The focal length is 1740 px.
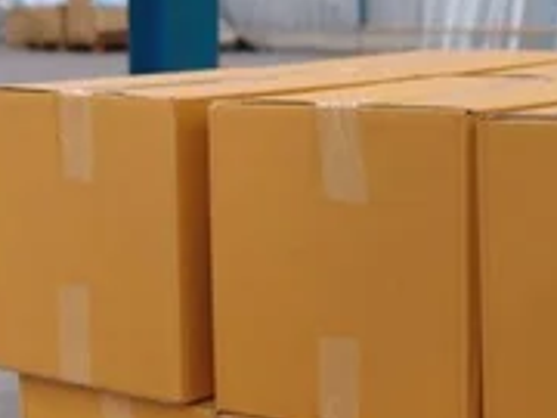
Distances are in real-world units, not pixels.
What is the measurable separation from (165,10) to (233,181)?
8.54 feet

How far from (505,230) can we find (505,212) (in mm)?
16

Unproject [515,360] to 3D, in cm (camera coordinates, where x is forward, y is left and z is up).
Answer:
(153, -21, -13)

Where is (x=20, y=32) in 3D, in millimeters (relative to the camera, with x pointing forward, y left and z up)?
(18883, 2705, 1871)

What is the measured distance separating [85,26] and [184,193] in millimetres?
16306

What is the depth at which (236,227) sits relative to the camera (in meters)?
1.72

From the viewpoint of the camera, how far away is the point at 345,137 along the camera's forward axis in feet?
5.31

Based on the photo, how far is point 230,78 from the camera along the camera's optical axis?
202cm

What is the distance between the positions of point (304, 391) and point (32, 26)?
56.5ft

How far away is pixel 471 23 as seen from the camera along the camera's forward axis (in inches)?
567

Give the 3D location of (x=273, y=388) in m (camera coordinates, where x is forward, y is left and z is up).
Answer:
(1.72, 0.00, -0.17)

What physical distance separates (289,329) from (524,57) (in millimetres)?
779

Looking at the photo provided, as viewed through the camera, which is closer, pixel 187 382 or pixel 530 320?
pixel 530 320

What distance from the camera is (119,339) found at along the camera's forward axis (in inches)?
72.6

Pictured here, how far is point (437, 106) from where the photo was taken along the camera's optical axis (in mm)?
1557

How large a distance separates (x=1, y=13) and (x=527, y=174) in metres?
19.7

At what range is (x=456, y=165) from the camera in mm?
1543

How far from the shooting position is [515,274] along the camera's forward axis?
152cm

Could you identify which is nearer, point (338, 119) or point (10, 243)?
point (338, 119)

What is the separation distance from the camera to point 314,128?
1.64m
